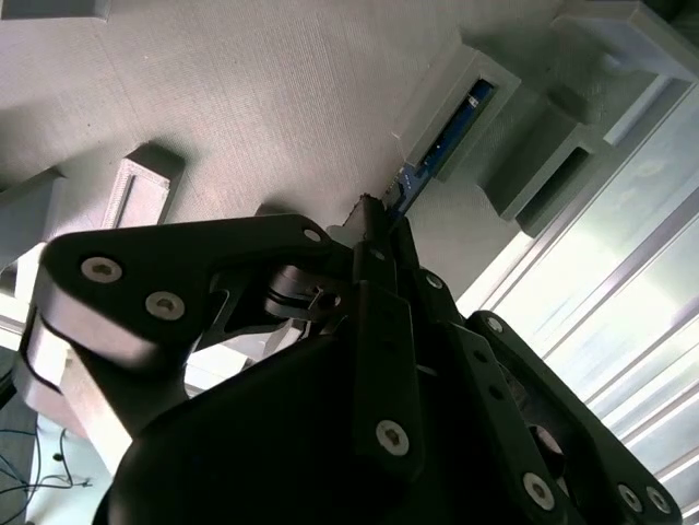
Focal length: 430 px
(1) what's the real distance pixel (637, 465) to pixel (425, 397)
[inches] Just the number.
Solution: 1.9
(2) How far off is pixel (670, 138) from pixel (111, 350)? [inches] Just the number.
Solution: 7.1
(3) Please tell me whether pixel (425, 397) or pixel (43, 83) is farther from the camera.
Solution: pixel (43, 83)
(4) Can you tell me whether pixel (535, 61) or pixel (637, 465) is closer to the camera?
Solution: pixel (637, 465)
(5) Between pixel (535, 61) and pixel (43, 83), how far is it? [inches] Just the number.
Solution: 6.4
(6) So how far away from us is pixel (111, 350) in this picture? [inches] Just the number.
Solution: 2.8
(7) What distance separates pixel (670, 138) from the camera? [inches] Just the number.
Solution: 5.9
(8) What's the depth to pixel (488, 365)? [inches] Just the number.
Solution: 3.7
